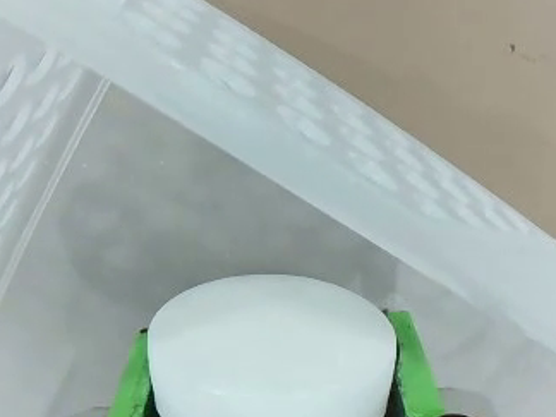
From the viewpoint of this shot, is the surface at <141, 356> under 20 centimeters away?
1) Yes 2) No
1
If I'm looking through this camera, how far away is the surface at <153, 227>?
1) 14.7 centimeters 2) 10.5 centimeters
1
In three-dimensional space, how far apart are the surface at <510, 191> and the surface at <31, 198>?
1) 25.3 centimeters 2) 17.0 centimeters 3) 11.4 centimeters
3
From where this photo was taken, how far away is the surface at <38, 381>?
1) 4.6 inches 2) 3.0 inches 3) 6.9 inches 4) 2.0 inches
3
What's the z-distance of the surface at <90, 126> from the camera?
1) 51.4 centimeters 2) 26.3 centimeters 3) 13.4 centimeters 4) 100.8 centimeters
3
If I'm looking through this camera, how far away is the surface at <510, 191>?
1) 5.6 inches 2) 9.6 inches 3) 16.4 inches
1
